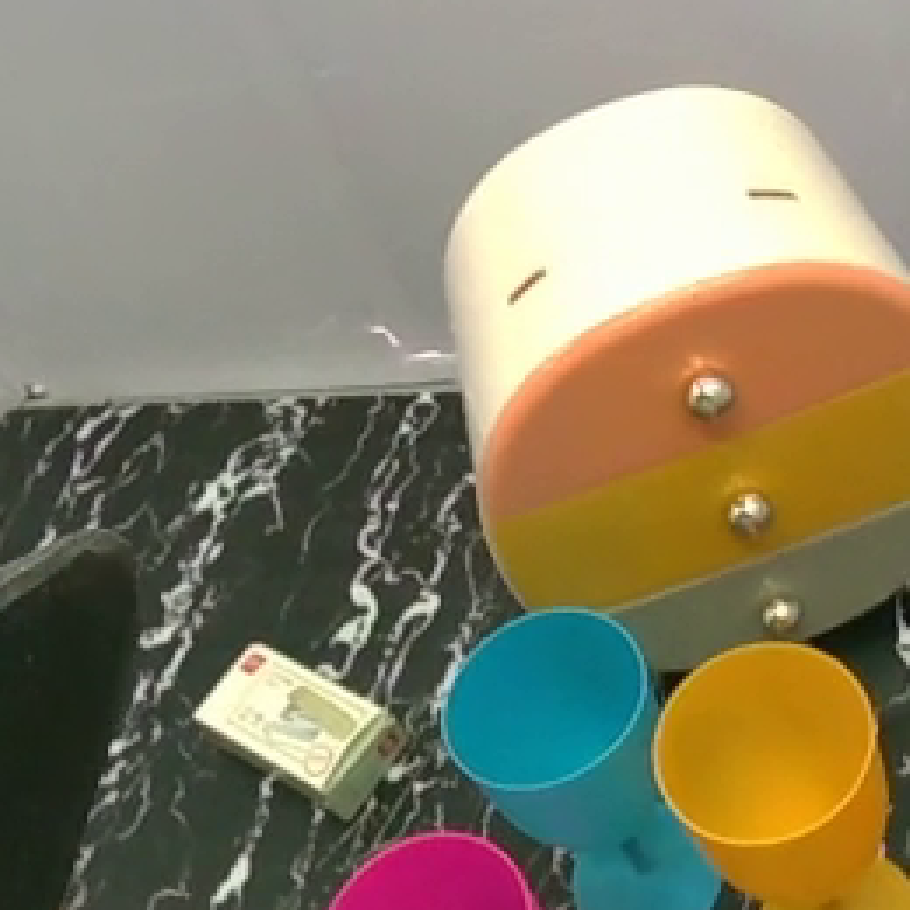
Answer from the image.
Seen from the wrist camera, is moving the blue goblet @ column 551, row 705 toward the small box @ column 278, row 712 a move to the right or to the left? -> left
For grasp planning: is the width of the small box @ column 278, row 712 less than 30 mm? -> Nope.
